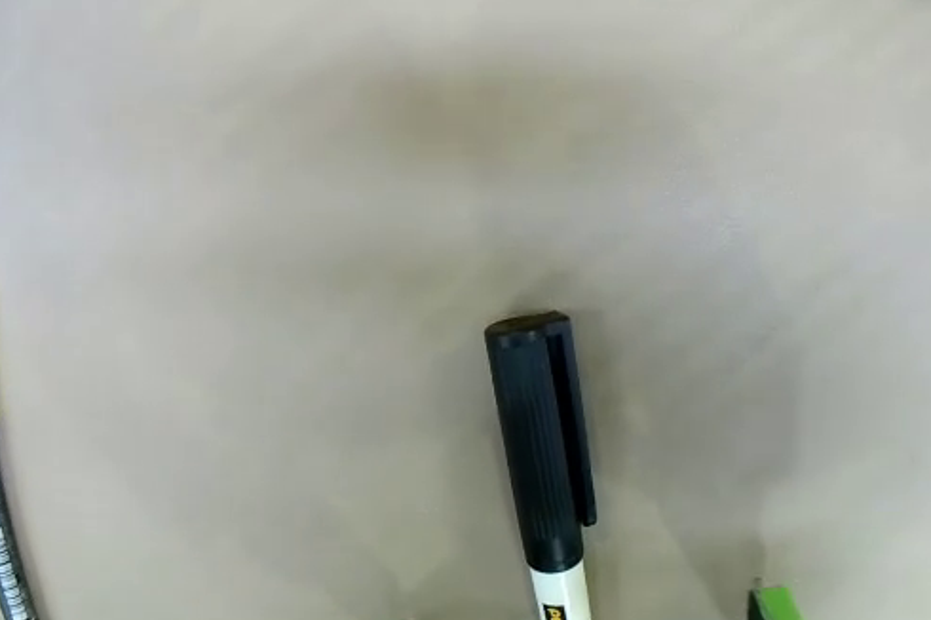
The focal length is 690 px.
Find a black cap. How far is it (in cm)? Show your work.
Location: (531, 352)
Opposite edges: (506, 449), (585, 437)
Apparent size = √((585 − 506)² + (449 − 437)²) = 80 px
Real size ≈ 1.5 cm
Depth = focal length × real size / apparent size = 690 × 1.5 / 80 = 12.9 cm
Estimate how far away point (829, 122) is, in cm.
11.6
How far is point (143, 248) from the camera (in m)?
0.126
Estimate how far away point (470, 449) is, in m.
0.140
